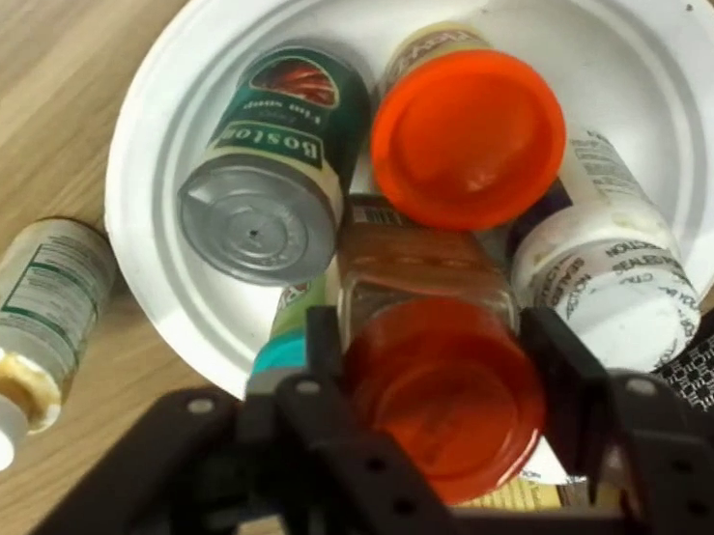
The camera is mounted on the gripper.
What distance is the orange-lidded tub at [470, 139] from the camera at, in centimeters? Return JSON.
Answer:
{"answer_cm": 19.0}
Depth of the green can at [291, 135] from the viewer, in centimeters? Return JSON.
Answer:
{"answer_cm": 18.5}
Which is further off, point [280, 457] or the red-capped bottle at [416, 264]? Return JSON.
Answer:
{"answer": "red-capped bottle at [416, 264]"}
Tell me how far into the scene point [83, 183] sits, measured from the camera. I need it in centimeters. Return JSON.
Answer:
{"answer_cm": 25.9}
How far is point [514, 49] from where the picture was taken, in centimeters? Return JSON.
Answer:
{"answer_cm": 22.9}
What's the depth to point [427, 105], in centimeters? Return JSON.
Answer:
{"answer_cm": 18.3}
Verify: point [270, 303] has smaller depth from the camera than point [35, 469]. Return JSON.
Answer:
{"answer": true}
